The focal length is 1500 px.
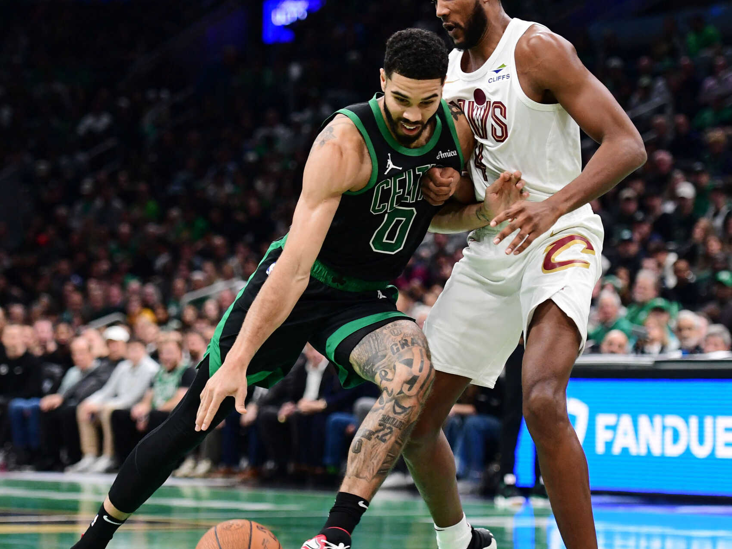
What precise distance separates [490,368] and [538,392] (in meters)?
0.60

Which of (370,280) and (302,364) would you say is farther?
(302,364)

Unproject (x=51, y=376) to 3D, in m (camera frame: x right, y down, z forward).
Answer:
(-3.56, 1.15, 16.90)

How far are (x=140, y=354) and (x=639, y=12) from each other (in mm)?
11956

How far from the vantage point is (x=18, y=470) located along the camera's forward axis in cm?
1657

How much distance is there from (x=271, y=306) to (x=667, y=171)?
13005 mm

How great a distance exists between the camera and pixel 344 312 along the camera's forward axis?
5342mm

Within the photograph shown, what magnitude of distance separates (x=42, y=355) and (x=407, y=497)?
6480 millimetres

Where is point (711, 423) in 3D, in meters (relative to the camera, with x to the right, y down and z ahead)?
(2.59, 1.12, 11.24)

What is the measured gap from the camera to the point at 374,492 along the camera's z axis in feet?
15.9

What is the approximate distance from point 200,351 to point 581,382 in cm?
440

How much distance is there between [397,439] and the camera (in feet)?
16.5

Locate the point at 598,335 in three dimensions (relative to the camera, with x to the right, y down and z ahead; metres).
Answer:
(2.02, 0.53, 13.03)

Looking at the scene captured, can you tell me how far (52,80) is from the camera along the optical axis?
2967 centimetres

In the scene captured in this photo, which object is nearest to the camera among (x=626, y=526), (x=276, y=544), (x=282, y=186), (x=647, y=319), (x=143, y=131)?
(x=276, y=544)

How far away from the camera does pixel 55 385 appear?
16.9 m

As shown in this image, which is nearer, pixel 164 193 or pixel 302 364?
pixel 302 364

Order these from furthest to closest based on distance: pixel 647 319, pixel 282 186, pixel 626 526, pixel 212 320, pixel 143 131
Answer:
pixel 143 131 > pixel 282 186 > pixel 212 320 > pixel 647 319 > pixel 626 526

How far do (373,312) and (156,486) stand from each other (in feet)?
3.29

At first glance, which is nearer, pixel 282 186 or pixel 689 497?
pixel 689 497

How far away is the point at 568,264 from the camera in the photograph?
5.13 meters

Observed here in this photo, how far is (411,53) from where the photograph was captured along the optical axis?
4.93 meters

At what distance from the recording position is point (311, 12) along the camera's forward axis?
28.1 meters
